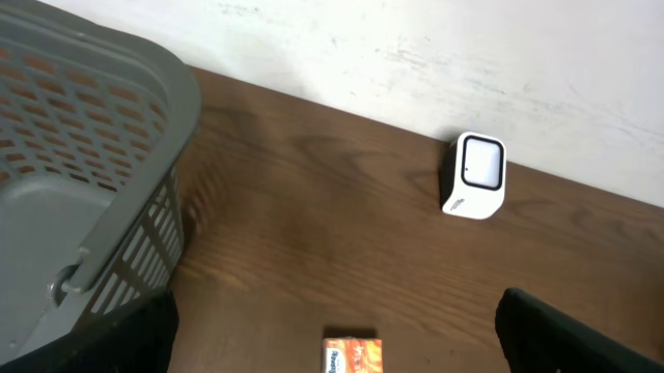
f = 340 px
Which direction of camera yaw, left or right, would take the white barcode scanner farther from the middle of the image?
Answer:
Left
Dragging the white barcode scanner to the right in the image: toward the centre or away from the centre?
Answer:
Away from the centre
